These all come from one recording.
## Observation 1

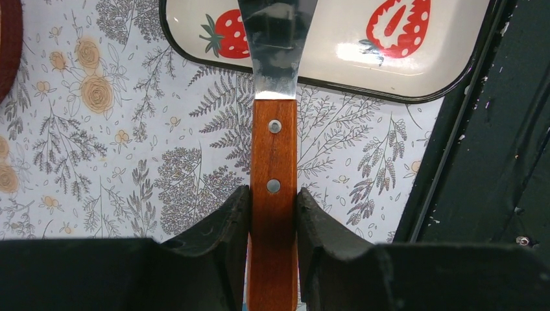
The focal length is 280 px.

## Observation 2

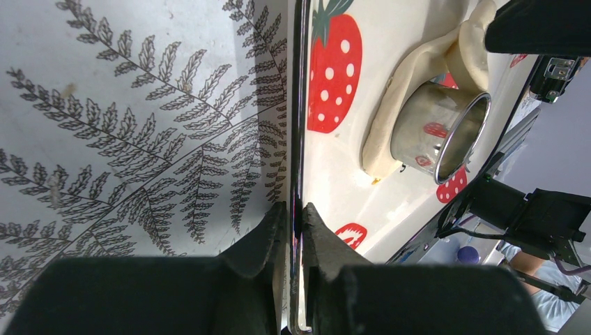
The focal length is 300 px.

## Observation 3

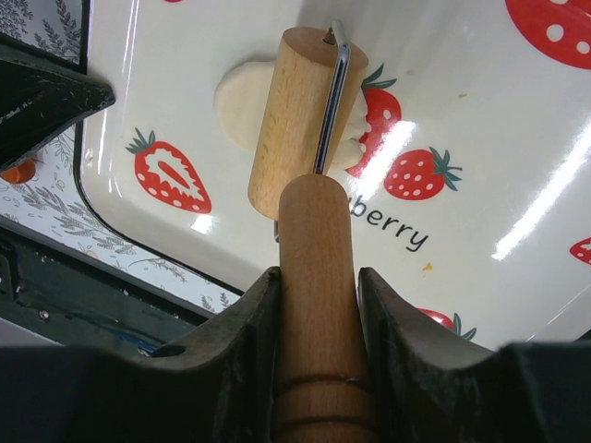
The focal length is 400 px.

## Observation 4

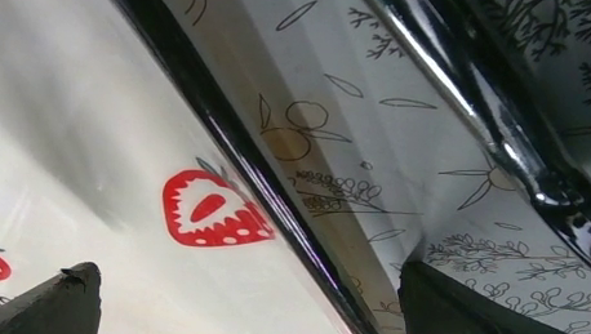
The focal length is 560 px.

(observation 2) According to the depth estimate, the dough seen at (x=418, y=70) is 16.8cm from the camera.
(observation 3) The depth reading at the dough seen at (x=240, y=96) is 23.4cm.
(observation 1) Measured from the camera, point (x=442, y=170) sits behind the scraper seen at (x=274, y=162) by 11.3cm.
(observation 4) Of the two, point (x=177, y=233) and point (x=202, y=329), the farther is point (x=202, y=329).
